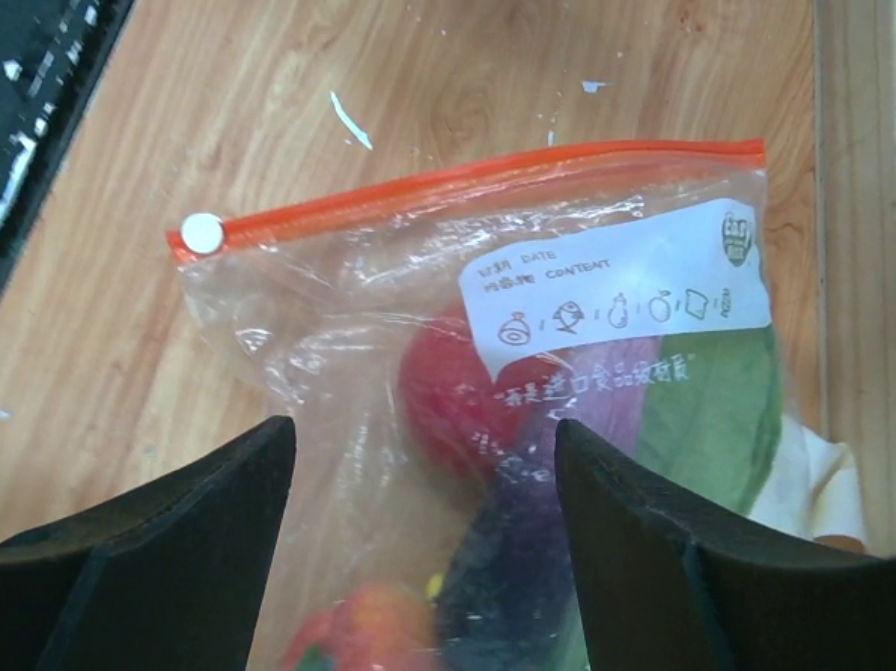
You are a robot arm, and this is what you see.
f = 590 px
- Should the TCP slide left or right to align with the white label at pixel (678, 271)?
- right
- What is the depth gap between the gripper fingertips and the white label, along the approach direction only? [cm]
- 7.8 cm
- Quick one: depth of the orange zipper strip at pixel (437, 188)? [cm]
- 21.6 cm
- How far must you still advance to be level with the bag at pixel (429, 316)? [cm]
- 8.2 cm
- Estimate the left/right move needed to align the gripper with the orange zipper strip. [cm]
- right: 0.3 cm
